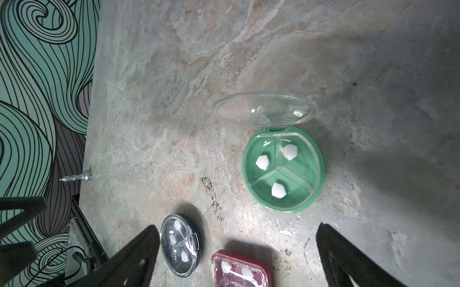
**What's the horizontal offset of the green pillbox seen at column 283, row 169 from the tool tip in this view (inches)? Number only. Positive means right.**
1.9

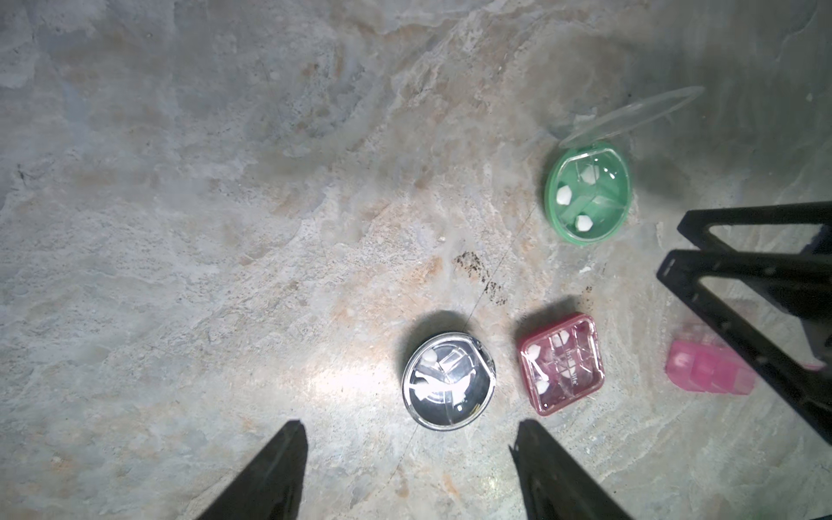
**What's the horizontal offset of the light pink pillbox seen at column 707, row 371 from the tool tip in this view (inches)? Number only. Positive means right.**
10.9

